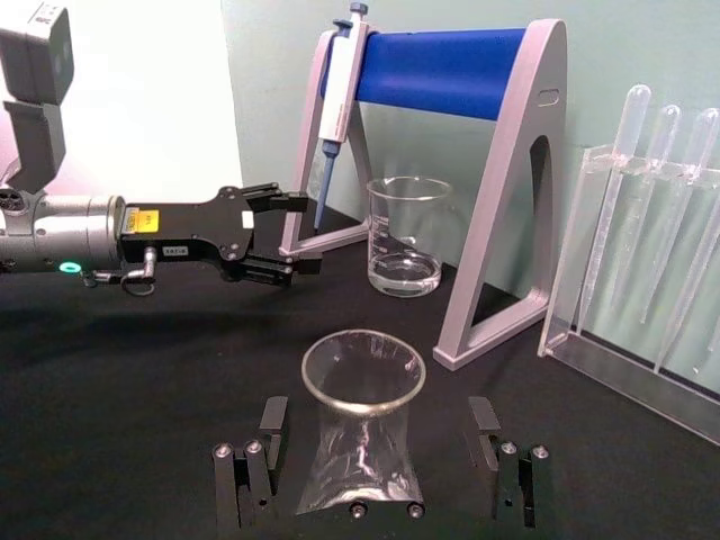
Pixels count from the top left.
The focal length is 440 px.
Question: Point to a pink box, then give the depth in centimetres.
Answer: not visible

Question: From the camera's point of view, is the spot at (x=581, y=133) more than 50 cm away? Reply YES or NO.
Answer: NO

